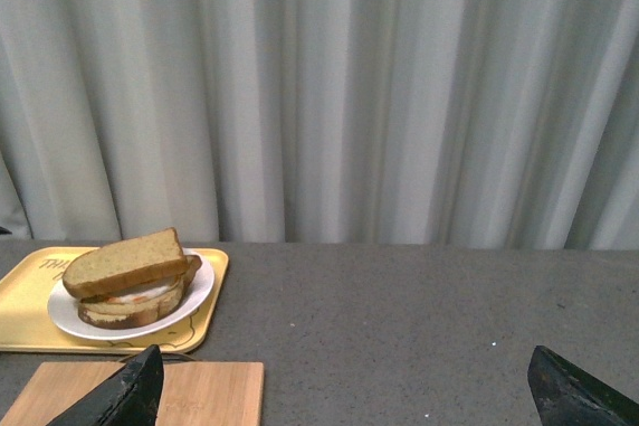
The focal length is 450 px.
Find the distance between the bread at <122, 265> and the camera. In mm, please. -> 519 mm
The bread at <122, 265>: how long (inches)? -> 5.4 in
